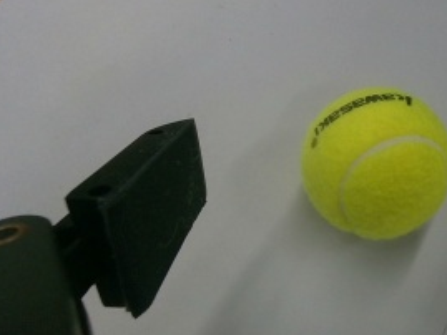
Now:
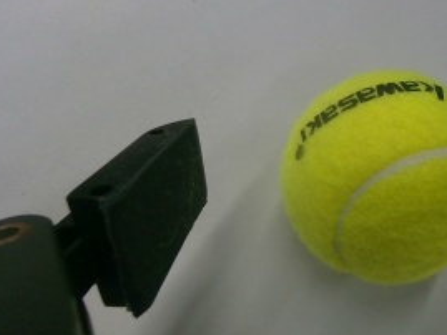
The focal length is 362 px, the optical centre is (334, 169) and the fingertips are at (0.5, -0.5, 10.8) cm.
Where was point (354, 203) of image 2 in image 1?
[351, 172]
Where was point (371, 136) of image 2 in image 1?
[361, 129]
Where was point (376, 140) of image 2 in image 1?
[365, 131]
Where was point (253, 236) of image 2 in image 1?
[278, 211]
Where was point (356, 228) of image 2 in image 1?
[352, 190]
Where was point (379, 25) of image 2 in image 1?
[373, 55]
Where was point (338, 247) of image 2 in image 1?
[340, 205]
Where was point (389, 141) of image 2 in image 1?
[373, 131]
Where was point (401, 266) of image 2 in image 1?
[384, 217]
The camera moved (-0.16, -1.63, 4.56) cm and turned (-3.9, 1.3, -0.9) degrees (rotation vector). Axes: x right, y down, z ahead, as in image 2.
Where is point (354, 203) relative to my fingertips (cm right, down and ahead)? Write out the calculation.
Match in image 1: (351, 172)
Lens distortion: small
Corrected for the turn = (351, 172) rotated by (3.9, -1.3, 0.9) degrees = (343, 148)
Parallax in y = 148 − 203 = -55 px
Pixels from centre = 148 − 169 = -21 px
Depth = (focal length × move down − pixels from centre × move ahead) ÷ parallax = (362 × (-1.63) − (-21) × 4.56) ÷ (-55) = (-590.06 − (-95.76)) ÷ (-55) = -494.3 ÷ (-55) = 9.0 cm
Right of the camera = (x − centre x) × depth ÷ focal length = (354 − 334) × 9.0 ÷ 362 = 0.5 cm
Down from the camera = (y − centre y) × depth ÷ focal length = (203 − 169) × 9.0 ÷ 362 = 0.8 cm
From the fingertips = (right, down, depth) − fingertips = (0.5, 0.8, 9.0) − (0.5, -0.5, 10.8) = (0.0, 1.3, -1.8) cm
Between the fingers? yes
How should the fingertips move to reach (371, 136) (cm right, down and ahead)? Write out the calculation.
Match in image 1: (361, 129)
Lens distortion: small
Corrected for the turn = (361, 129) rotated by (3.9, -1.3, 0.9) degrees = (354, 104)
Parallax in y = 104 − 136 = -32 px
Pixels from centre = 104 − 169 = -65 px
Depth = (focal length × move down − pixels from centre × move ahead) ÷ parallax = (362 × (-1.63) − (-65) × 4.56) ÷ (-32) = (-590.06 − (-296.4)) ÷ (-32) = -293.66 ÷ (-32) = 9.2 cm
Right of the camera = (x − centre x) × depth ÷ focal length = (371 − 334) × 9.2 ÷ 362 = 0.9 cm
Down from the camera = (y − centre y) × depth ÷ focal length = (136 − 169) × 9.2 ÷ 362 = -0.8 cm
From the fingertips = (right, down, depth) − fingertips = (0.9, -0.8, 9.2) − (0.5, -0.5, 10.8) = (0.4, -0.3, -1.6) cm
Between the fingers? yes
